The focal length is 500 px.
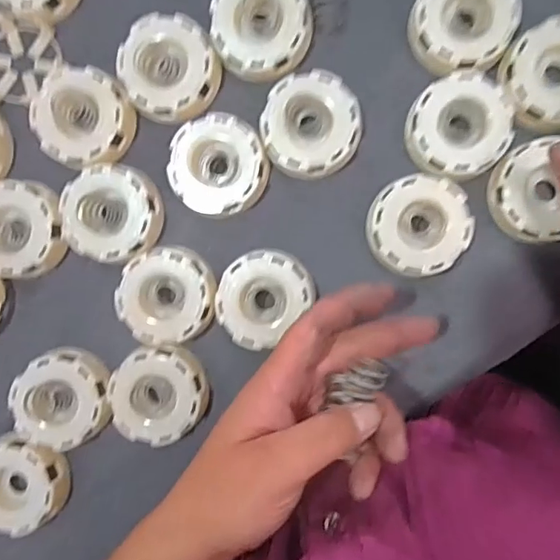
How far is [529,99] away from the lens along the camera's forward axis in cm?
30.8

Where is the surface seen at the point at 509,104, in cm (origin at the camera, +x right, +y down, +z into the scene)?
(14.6, -11.1, 30.9)

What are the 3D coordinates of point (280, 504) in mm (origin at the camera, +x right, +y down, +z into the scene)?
(0, 103, 232)

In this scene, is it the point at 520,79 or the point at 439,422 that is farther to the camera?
the point at 439,422

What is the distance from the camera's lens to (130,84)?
1.098ft

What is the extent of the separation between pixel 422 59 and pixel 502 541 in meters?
0.283

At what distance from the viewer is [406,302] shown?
341 mm

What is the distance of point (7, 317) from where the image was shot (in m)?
0.375

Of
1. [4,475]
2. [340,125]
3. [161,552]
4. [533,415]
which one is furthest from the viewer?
[533,415]

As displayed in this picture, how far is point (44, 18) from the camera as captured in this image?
344 millimetres

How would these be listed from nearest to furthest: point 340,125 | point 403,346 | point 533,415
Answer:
point 403,346
point 340,125
point 533,415

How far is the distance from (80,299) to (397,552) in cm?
26.7

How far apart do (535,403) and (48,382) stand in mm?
389

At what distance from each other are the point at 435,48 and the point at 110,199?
0.235 m

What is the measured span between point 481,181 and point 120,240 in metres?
0.246

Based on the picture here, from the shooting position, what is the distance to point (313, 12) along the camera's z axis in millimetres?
328

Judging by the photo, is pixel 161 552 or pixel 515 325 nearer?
pixel 161 552

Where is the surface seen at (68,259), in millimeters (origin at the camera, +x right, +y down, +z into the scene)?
(-151, -15, 365)

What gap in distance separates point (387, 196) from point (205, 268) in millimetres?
133

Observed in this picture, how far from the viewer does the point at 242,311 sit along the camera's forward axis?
13.24 inches

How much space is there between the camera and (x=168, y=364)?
342mm

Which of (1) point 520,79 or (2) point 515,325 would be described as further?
(2) point 515,325

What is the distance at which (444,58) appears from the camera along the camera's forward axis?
1.022 ft
